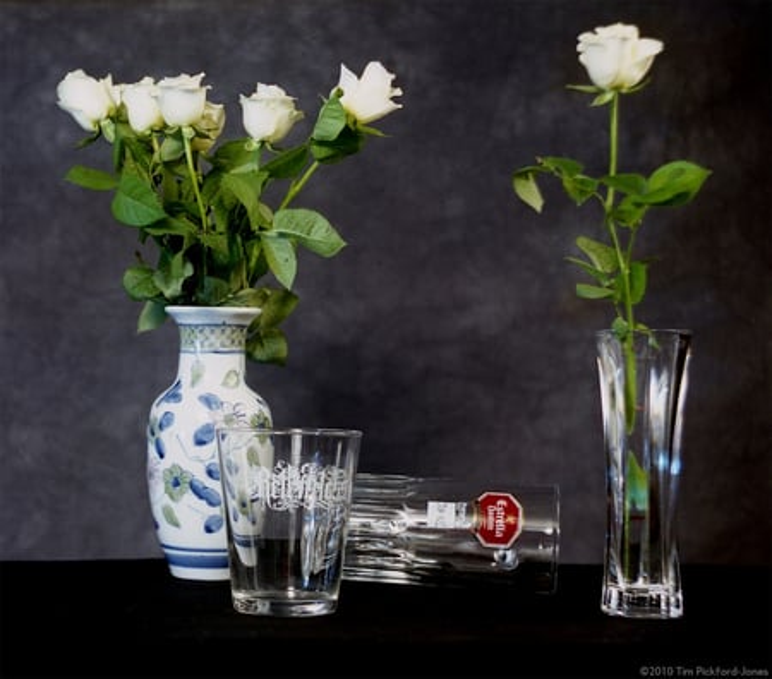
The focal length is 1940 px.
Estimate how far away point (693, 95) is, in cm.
162.2
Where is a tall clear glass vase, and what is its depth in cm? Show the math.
Pixel: (642, 470)
Endpoints: (642, 614), (645, 336)
Size in the image = sqrt((645 - 642)^2 + (614 - 336)^2) = 278 px
Real size ≈ 16.7 cm
Distance = focal length * real size / size in the image = 1940 * 16.7 / 278 = 116.5 cm
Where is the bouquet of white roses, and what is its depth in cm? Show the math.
Pixel: (225, 192)
Endpoints: (71, 172), (338, 234)
Size in the image = sqrt((338 - 71)^2 + (234 - 172)^2) = 274 px
Real size ≈ 18.1 cm
Distance = focal length * real size / size in the image = 1940 * 18.1 / 274 = 128.2 cm
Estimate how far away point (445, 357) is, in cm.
161.7
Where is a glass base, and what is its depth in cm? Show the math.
Pixel: (283, 606)
Endpoints: (234, 604), (337, 607)
Size in the image = sqrt((337 - 234)^2 + (607 - 604)^2) = 103 px
Real size ≈ 6.1 cm
Distance = focal length * real size / size in the image = 1940 * 6.1 / 103 = 114.9 cm
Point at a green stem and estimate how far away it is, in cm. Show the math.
Pixel: (621, 271)
Endpoints: (615, 93), (632, 429)
Size in the image = sqrt((632 - 615)^2 + (429 - 93)^2) = 336 px
Real size ≈ 20.1 cm
Distance = focal length * real size / size in the image = 1940 * 20.1 / 336 = 116.1 cm
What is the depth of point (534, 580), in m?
1.23
